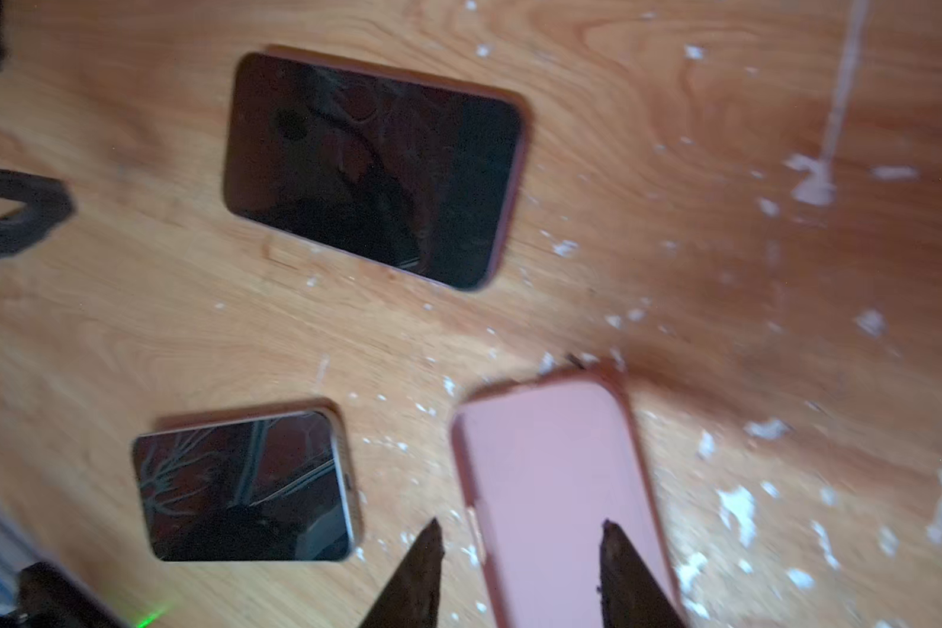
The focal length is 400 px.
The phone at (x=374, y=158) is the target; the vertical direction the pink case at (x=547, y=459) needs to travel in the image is up.
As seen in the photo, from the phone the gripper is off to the right.
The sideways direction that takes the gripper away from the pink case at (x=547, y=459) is left.
